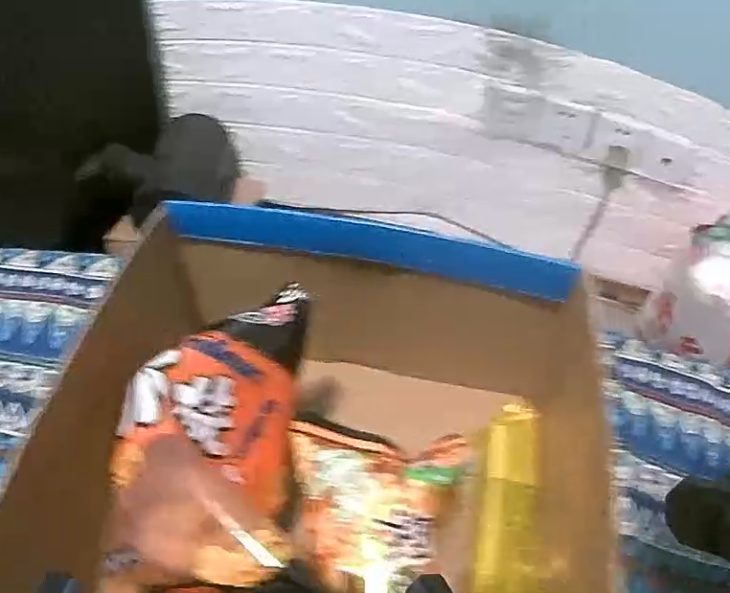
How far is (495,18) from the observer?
753 millimetres

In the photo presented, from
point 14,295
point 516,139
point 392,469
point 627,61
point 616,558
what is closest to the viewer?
point 616,558

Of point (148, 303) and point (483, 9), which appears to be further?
point (483, 9)

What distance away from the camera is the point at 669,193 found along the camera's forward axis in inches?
33.82

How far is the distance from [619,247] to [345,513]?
0.871 m

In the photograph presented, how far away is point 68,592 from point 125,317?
200mm

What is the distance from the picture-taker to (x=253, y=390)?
0.234 m

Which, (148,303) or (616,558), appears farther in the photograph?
(148,303)

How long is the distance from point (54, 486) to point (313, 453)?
0.374ft

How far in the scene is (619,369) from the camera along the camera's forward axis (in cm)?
37.5

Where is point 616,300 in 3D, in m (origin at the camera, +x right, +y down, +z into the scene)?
(0.462, -0.014, 1.011)

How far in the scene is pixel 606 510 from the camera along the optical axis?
19.8cm

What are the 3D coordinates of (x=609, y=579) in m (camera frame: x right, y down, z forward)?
(0.091, 0.092, 0.177)

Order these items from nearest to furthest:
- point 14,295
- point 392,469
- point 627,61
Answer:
point 392,469 < point 14,295 < point 627,61

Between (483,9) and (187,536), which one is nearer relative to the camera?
(187,536)

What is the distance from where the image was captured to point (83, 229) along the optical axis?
76.9 centimetres

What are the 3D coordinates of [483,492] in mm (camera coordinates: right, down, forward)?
(61, 94, 277)

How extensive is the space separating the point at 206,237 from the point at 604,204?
77.5 centimetres

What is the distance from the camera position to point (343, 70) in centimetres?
85.0

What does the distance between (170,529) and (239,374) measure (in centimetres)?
7.0

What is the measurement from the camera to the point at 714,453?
13.99 inches

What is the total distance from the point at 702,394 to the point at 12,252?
0.539 metres

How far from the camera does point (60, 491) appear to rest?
0.215m
